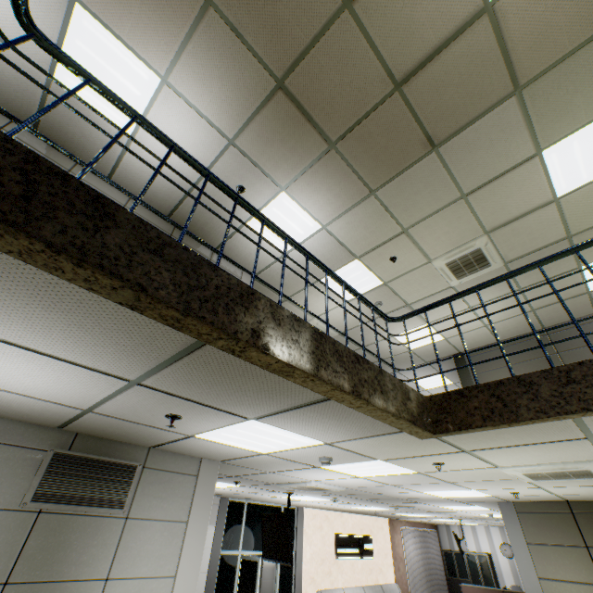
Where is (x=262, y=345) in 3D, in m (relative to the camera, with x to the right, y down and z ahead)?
(-0.16, 0.23, 1.37)

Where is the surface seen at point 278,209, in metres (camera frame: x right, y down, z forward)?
(-0.30, -1.46, 5.00)

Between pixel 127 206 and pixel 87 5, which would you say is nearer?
pixel 87 5

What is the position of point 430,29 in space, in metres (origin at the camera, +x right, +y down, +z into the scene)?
(1.42, -2.83, 3.14)

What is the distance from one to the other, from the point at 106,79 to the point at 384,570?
58.3 feet

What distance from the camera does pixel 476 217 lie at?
494cm

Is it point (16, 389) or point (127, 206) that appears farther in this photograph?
point (127, 206)

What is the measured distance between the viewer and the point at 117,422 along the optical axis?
282 cm

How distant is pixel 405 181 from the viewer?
4.49m

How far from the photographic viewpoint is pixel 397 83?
3543mm

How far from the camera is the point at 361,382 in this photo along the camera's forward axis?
1.86 m

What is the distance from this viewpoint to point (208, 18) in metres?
3.16

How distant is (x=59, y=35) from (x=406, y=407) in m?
5.24

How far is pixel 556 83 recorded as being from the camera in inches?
136

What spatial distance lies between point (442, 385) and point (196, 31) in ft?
36.7

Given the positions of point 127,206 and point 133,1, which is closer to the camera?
point 133,1

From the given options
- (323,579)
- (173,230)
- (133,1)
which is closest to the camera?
(133,1)

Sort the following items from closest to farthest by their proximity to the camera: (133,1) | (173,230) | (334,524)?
(133,1) < (173,230) < (334,524)

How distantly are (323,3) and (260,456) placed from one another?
5122mm

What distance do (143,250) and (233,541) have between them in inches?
419

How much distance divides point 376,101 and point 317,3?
117cm

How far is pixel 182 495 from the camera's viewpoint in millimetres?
3705

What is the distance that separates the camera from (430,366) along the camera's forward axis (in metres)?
9.23
